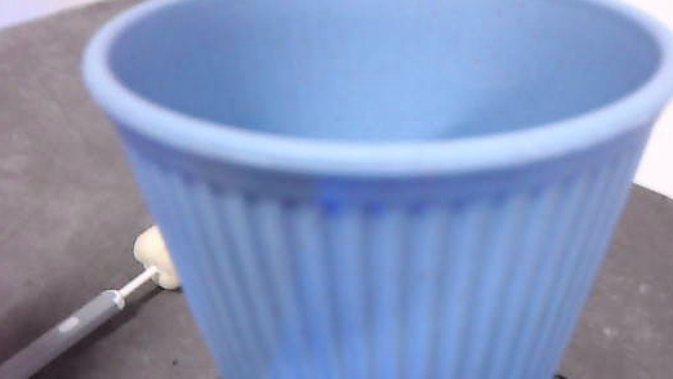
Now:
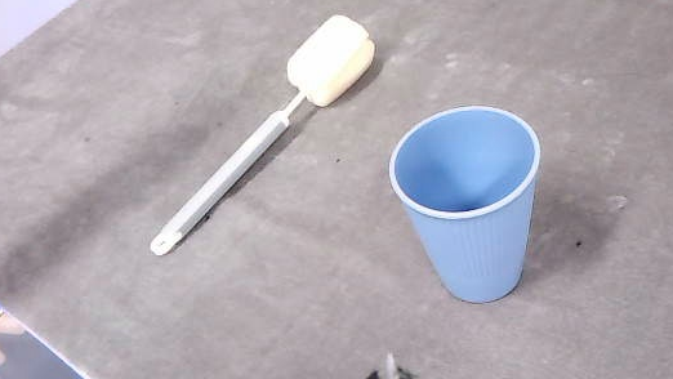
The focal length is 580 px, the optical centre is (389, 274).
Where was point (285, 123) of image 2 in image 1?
[119, 305]
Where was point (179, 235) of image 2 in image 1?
out of view
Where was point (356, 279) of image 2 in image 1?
out of view
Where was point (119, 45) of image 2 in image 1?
out of view
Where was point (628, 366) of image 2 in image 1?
out of view
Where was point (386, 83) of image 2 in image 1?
hidden
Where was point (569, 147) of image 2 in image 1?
out of view
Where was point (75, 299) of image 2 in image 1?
out of view
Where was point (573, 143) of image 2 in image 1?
out of view
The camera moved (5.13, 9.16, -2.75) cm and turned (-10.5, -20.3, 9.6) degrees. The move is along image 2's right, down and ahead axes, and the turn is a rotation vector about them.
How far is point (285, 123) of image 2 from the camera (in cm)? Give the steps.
Same point in image 1: (119, 305)
Lens distortion: small
With the camera's turn undone = (119, 305) rotated by (10.5, 20.3, -9.6) degrees = (340, 224)
Shift in y = 224 - 123 = 101 px
Pixels from centre = 224 - 274 = -50 px
Depth = (focal length × move down - pixels from centre × move ahead) / shift = (580 × 9.16 - (-50) × (-2.75)) / 101 = (5312.8 - 137.5) / 101 = 5175.3 / 101 = 51.2 cm
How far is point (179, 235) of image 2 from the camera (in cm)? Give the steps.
Same point in image 1: out of view, so can't triangulate
Estimated depth ≈ 48.0 cm
